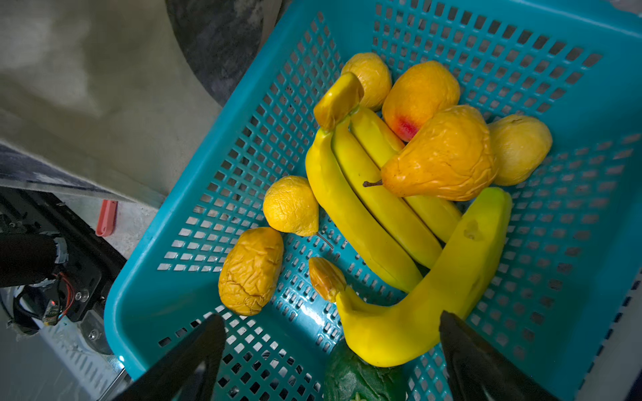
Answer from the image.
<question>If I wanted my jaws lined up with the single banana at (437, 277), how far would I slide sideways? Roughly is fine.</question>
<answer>7 cm to the right</answer>
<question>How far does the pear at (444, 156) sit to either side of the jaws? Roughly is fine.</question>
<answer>8 cm to the right</answer>
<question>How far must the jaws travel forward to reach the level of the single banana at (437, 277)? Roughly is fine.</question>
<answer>approximately 5 cm</answer>
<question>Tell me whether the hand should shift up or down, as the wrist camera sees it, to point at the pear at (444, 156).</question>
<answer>up</answer>
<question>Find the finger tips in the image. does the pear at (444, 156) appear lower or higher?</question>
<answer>higher</answer>
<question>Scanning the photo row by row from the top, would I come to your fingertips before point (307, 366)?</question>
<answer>yes</answer>
